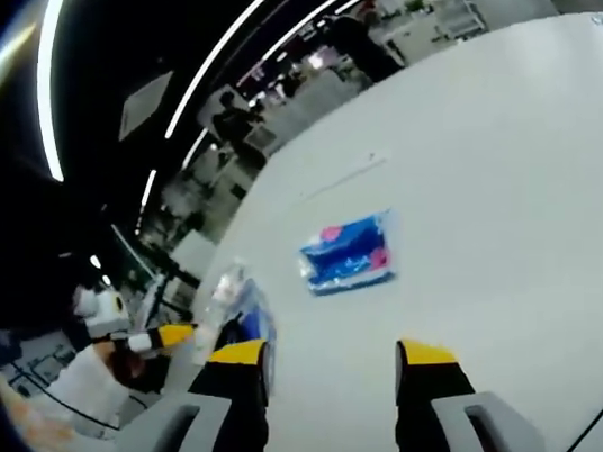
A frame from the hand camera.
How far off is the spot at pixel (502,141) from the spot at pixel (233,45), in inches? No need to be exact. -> Approximately 170 in
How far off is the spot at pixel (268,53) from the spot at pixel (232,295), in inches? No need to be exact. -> Approximately 148 in
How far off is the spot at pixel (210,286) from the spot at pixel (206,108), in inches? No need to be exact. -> Approximately 167 in
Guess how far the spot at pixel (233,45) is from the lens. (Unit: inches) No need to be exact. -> Approximately 120 in
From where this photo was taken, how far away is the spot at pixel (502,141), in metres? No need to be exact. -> Approximately 0.22 m
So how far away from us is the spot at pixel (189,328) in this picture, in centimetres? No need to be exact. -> Approximately 29 cm
